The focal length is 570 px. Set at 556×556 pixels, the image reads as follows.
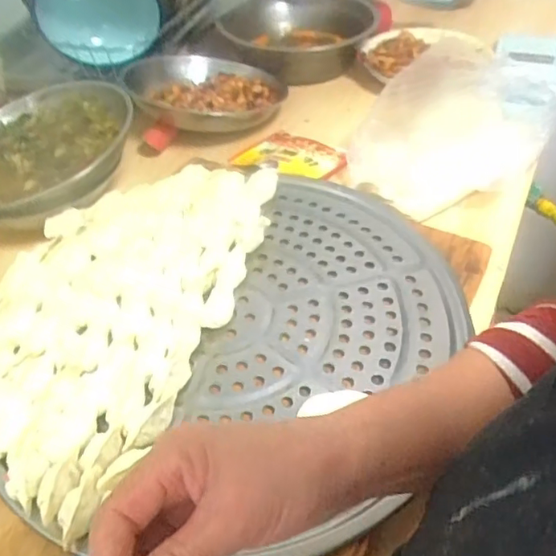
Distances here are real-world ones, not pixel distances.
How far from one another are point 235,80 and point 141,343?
1.769 ft

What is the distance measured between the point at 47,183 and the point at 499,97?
1.580 ft

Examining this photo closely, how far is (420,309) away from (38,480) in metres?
0.332

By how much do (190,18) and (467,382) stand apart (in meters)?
0.915

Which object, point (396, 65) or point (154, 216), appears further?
point (396, 65)

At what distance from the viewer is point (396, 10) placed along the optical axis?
3.454ft

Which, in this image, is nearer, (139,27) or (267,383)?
(267,383)

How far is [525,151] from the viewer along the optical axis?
606 mm

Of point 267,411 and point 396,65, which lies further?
point 396,65

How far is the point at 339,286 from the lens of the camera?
0.530m

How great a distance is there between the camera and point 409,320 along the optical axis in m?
0.500

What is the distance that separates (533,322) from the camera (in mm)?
329

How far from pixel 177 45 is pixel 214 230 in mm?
628

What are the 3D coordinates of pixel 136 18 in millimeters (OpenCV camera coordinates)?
(-219, -400, 885)

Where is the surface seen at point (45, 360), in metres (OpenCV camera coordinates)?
(-0.187, 0.066, 0.460)

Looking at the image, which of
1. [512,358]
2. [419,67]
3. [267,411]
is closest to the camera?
[512,358]

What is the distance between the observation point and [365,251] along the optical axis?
0.563m

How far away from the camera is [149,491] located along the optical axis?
0.244 metres

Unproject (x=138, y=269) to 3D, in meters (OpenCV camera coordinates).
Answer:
(-0.131, -0.008, 0.538)

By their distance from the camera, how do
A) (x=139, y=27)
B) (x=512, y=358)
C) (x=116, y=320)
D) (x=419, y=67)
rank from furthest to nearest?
(x=139, y=27) > (x=419, y=67) > (x=116, y=320) > (x=512, y=358)

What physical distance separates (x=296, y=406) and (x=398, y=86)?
1.263ft

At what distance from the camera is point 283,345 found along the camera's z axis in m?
0.487

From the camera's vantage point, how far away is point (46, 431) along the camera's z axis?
40.9 centimetres
